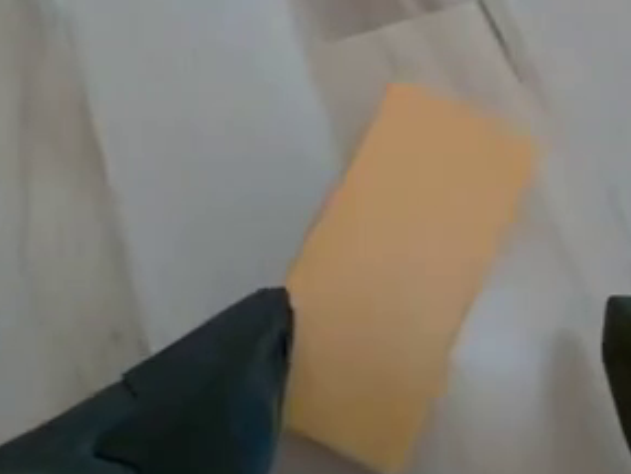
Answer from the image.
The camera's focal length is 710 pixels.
[request] I'd like the distance from the camera to the orange block near (407, 274). (Unit: millimeters) Answer in a sentence.
[reply] The estimated depth of the orange block near (407, 274) from the camera is 122 mm.
[request] Distance from the spot at pixel (263, 110) to the orange block near (407, 274) (millimeters)? Answer in a sentence.
[reply] The orange block near (407, 274) and the spot at pixel (263, 110) sit about 47 mm from each other.
[request] Is the spot at pixel (514, 42) farther from the camera than the spot at pixel (328, 420), or is it the other way around? Answer in a sentence.
[reply] Of the spot at pixel (514, 42) and the spot at pixel (328, 420), the camera is farther from the spot at pixel (514, 42).
